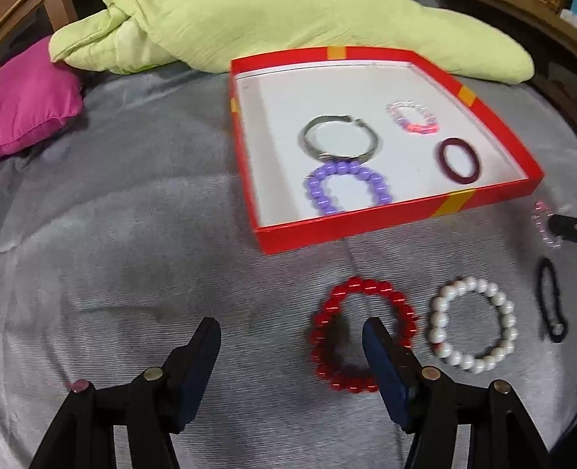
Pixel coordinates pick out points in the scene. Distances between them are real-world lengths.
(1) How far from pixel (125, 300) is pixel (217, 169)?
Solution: Approximately 126 millimetres.
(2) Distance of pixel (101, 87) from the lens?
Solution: Approximately 312 millimetres.
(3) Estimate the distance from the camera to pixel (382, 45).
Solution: Approximately 299 millimetres.
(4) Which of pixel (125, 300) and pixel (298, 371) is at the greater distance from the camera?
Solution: Pixel (125, 300).
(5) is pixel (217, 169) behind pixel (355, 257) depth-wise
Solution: Yep.
